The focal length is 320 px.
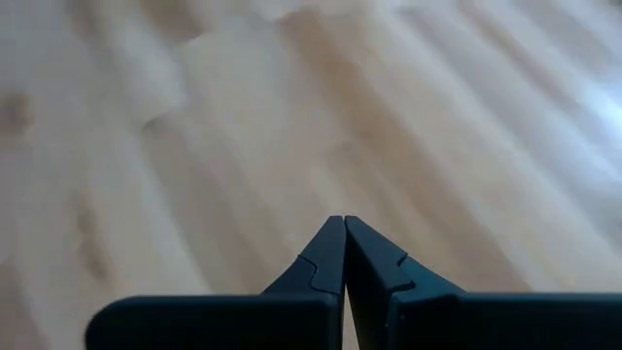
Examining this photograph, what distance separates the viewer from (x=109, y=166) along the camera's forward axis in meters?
0.21

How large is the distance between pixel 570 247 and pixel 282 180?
0.19 meters

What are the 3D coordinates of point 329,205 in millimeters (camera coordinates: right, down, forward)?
(8, 19, 206)

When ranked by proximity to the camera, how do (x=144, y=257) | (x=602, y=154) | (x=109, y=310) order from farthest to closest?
(x=602, y=154), (x=144, y=257), (x=109, y=310)

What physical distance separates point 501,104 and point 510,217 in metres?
0.09

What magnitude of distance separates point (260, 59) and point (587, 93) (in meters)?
0.25

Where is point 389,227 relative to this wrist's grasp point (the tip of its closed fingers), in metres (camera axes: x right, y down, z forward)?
(0.036, 0.014, 0.093)

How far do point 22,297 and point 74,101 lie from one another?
13.4 cm

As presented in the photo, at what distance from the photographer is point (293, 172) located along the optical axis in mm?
213

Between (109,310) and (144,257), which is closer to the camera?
(109,310)

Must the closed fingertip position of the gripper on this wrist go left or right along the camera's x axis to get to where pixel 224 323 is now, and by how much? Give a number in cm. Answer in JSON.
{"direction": "left", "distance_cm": 2.1}

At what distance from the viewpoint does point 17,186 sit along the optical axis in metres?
0.21

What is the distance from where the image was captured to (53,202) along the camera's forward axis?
0.674 feet

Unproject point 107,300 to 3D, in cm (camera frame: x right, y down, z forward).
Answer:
(-12.5, 7.5, 18.6)

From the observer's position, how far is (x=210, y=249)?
0.20 m

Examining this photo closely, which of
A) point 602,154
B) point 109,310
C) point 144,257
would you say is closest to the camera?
point 109,310

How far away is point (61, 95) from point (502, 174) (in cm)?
32.3

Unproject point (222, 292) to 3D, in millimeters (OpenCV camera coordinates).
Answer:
(-57, 70, 188)

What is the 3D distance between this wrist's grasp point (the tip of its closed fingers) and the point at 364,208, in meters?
0.10

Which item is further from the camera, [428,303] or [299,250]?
[299,250]

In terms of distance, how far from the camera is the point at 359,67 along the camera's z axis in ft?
0.79

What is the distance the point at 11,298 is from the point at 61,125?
115 mm

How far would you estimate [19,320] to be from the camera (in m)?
0.18

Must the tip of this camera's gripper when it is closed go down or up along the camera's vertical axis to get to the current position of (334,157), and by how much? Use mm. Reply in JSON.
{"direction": "up", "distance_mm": 31}

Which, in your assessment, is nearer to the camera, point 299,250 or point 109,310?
point 109,310

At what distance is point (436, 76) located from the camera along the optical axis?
0.24 m

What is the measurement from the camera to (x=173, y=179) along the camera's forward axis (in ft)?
0.69
